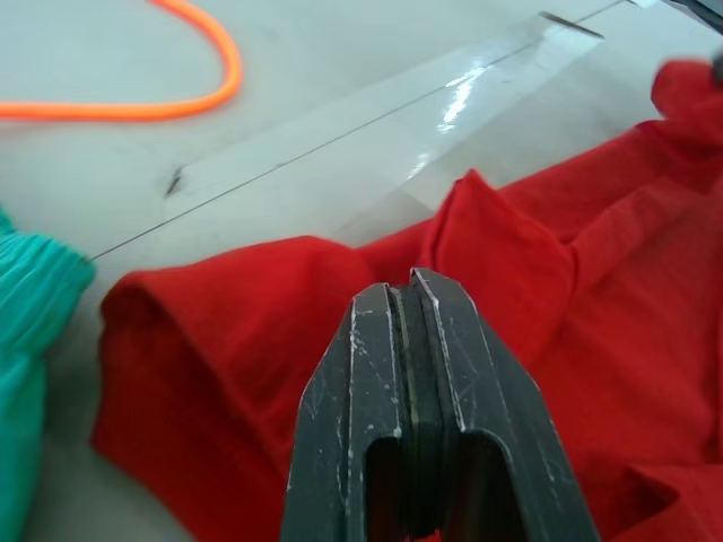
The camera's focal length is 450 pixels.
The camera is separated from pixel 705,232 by 0.220 m.
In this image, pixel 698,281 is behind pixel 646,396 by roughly 0.049 m.
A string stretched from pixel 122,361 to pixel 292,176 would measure 0.097 m.
